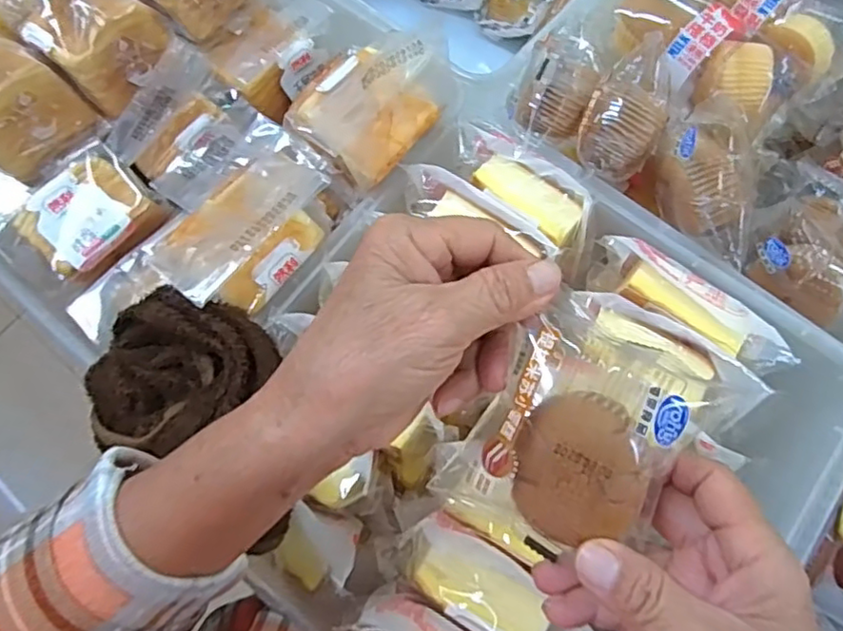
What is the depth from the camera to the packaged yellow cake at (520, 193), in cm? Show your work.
Edges: (462, 125), (584, 242)
True size across the line of sight ≈ 10.5 cm
Apparent size = sqrt((584 - 462)^2 + (242 - 125)^2) = 169 px
Focal length ≈ 630 px
Distance from the camera = focal length * true size / apparent size = 630 * 10.5 / 169 = 39.1 cm
